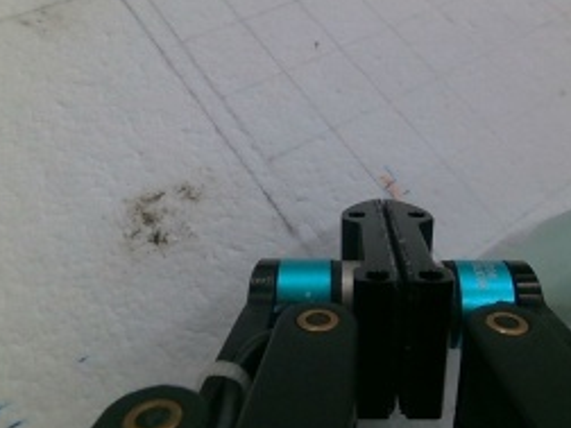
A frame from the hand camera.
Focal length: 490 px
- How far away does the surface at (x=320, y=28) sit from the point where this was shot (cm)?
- 14.8 cm, roughly.
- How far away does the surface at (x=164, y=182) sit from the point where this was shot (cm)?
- 12.0 cm, roughly.
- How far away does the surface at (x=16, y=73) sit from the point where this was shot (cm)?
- 13.4 cm, roughly.
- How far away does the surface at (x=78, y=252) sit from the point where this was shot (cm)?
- 11.1 cm, roughly.
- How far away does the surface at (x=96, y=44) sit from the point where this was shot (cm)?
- 14.0 cm, roughly.
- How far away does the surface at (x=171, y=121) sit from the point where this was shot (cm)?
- 12.8 cm, roughly.
